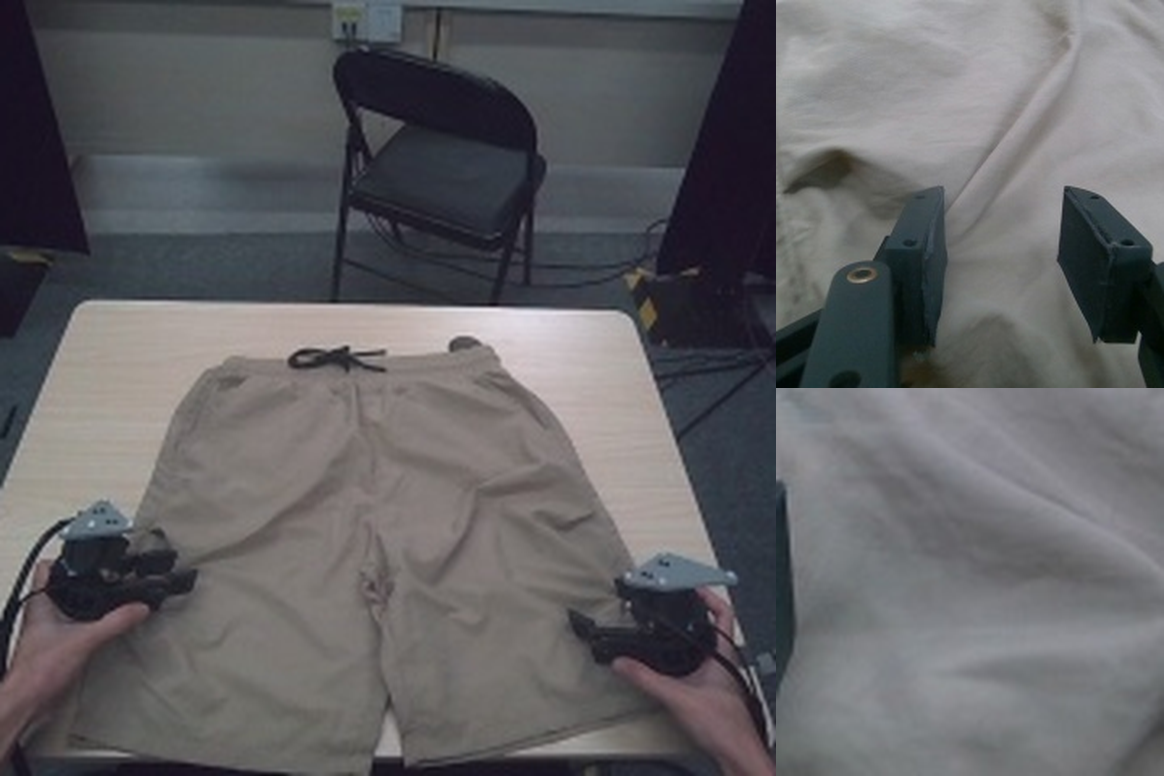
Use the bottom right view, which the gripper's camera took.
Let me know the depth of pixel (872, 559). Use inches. 4.9 in
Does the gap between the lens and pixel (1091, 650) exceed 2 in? yes
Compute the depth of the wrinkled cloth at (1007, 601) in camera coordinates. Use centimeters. 11.8 cm
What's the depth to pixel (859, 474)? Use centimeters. 12.8 cm
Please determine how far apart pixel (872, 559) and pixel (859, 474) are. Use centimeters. 1.6 cm
